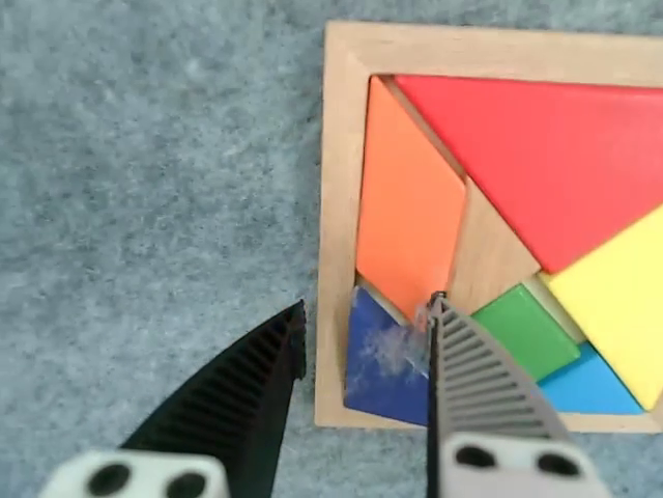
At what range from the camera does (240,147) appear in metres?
0.117

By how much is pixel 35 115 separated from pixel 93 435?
112mm

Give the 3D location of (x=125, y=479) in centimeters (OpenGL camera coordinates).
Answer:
(-3.1, -3.5, -7.2)

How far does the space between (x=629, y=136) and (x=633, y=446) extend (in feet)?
0.417

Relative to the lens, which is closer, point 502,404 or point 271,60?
point 502,404

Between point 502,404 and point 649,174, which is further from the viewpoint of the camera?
point 649,174

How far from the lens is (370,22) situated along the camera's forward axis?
103mm

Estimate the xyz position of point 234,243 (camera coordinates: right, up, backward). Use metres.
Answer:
(-0.027, 0.002, -0.130)

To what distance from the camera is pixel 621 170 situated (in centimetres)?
11.1

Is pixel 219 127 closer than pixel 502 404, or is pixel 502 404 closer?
pixel 502 404

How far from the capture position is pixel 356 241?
0.399ft

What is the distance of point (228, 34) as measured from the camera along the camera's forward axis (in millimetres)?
104

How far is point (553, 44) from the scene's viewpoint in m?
0.098

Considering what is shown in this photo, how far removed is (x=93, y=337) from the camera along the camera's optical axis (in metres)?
0.145

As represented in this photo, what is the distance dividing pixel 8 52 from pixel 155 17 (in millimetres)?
35

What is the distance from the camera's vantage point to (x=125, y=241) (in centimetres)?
12.9

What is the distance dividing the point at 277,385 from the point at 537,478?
0.183 feet

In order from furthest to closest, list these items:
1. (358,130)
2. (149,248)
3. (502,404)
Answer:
(149,248)
(358,130)
(502,404)

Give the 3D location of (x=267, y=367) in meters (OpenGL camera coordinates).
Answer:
(-0.014, -0.026, -0.104)

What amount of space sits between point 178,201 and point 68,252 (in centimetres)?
3.6

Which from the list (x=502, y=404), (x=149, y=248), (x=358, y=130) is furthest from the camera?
(x=149, y=248)

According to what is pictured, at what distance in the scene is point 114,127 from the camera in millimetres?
114

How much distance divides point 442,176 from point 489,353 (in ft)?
0.137
